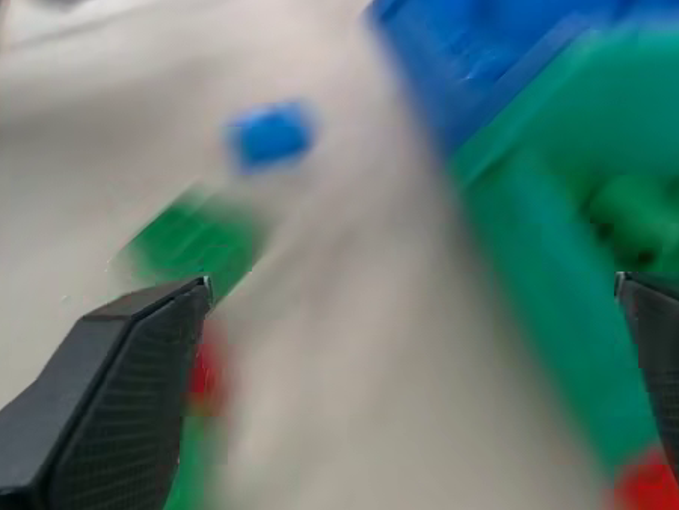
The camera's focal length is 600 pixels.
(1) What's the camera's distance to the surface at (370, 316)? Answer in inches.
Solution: 8.4 in
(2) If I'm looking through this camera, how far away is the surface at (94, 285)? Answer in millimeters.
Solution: 223 mm
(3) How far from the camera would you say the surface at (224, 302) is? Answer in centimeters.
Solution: 21.8 cm
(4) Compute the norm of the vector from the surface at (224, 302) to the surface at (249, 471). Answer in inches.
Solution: 2.5 in
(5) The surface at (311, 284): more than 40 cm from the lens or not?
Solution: no
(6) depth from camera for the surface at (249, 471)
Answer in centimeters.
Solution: 17.8 cm
